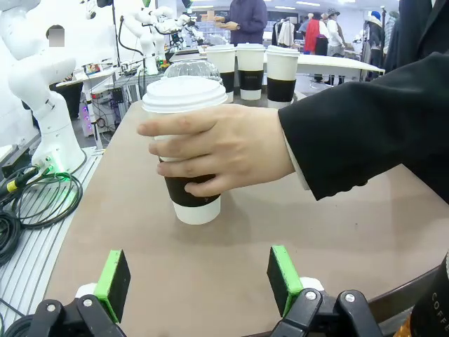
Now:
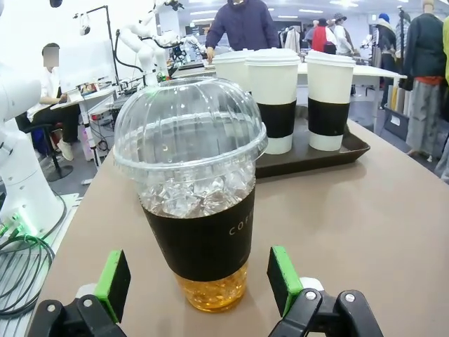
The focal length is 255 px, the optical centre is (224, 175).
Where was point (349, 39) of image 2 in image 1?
[341, 34]
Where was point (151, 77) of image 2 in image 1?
[151, 60]
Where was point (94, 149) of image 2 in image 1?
[94, 124]
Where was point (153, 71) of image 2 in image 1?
[153, 55]
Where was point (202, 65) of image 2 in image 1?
[197, 51]
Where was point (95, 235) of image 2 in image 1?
[126, 151]
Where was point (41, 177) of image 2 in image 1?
[71, 129]
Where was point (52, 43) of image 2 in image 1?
[57, 25]
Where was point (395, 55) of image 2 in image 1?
[383, 51]
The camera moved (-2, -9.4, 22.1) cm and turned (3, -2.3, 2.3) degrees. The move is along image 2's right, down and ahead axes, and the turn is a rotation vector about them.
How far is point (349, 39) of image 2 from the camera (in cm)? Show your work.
Match in image 1: (341, 34)
Lens distortion: too large to triangulate
Estimated depth ≈ 410.6 cm
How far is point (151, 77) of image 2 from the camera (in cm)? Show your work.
Match in image 1: (151, 60)
Lens distortion: too large to triangulate
Estimated depth ≈ 206.7 cm
